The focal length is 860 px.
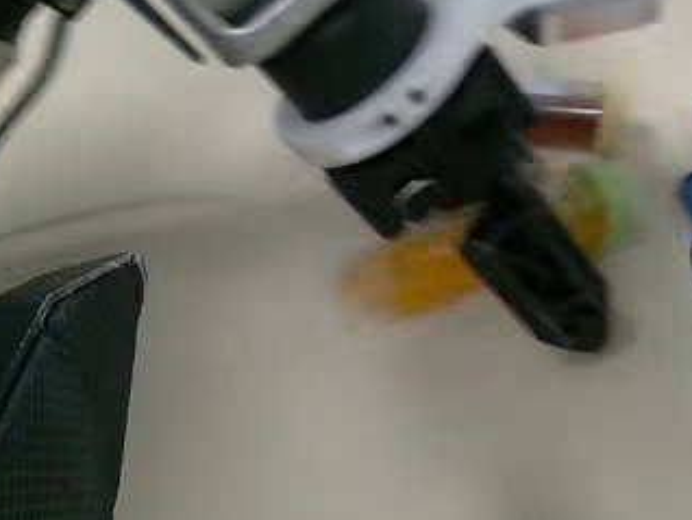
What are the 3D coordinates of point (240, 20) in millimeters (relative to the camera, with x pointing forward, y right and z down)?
(215, -26, -60)

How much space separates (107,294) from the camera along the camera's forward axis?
9.2cm

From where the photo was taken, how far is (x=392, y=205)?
0.264 m

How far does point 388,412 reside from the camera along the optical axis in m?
0.267

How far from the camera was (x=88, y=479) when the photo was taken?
8.2 cm

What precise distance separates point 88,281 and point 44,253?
0.266 meters

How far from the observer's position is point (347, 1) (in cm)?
22.5

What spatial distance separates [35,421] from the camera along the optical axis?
7.1 cm

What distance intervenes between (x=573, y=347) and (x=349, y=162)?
96 mm

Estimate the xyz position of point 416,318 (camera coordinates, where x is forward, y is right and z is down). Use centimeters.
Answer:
(29.9, 2.5, 2.0)

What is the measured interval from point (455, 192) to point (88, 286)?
0.185 m

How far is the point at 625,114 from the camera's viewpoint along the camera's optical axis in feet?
1.352

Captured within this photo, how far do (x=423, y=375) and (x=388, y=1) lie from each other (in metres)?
0.118

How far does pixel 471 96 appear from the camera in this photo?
0.246 m

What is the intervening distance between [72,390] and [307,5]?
6.18 inches

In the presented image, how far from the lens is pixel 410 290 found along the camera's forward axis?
0.974 ft

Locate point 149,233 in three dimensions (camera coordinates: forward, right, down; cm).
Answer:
(34.3, -7.8, -1.0)

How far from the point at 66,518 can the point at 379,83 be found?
0.180 meters

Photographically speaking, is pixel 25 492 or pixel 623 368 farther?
pixel 623 368
